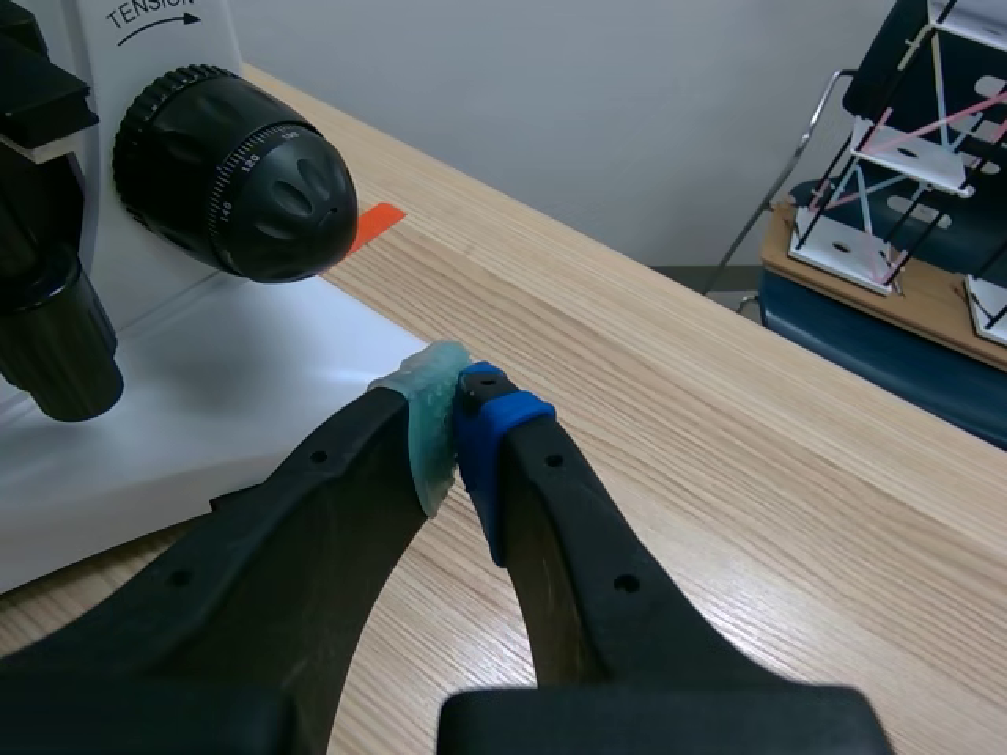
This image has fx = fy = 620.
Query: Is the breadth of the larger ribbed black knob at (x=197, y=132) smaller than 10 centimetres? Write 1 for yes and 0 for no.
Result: 1
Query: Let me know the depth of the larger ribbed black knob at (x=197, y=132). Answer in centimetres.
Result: 16.6
